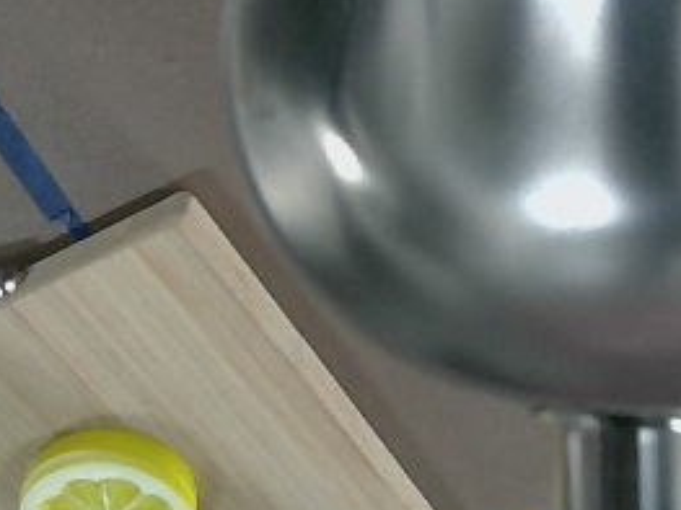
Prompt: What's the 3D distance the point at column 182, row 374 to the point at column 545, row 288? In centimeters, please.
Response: 31.8 centimetres

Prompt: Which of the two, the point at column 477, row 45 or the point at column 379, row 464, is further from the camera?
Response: The point at column 379, row 464

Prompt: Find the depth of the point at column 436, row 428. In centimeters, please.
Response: 44.1 centimetres

